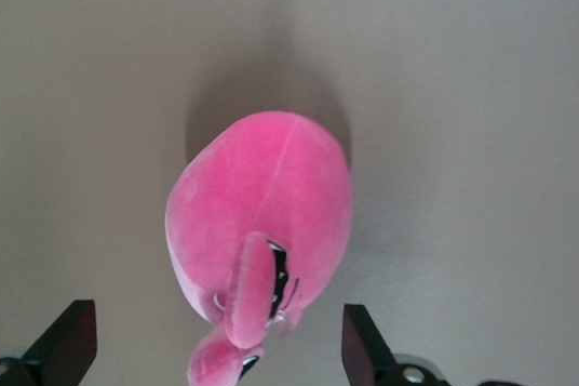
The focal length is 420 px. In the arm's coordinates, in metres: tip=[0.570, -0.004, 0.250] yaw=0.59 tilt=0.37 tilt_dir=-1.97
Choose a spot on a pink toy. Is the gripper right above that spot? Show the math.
Pink toy: pixel (258, 209)
Where the gripper would land: (269, 245)
Offset right in the picture ≈ -0.017 m
Offset up in the picture ≈ 0.005 m
Picture right, in the arm's axes = (cos(yaw), sin(yaw)) = (cos(0.59), sin(0.59)) = (0.831, 0.556)
Picture up, in the arm's axes = (-sin(yaw), cos(yaw)) = (-0.556, 0.831)
Move = offset right × picture right + offset up × picture up = -0.017 × (0.831, 0.556) + 0.005 × (-0.556, 0.831) = (-0.017, -0.005) m
Target = tip + move = (0.570, -0.004) + (-0.017, -0.005) = (0.553, -0.009) m
Distance to move = √((-0.017)² + (-0.005)²) = 0.018 m
Lined up (within 0.02 m)? 0.018 < 0.02, so yes
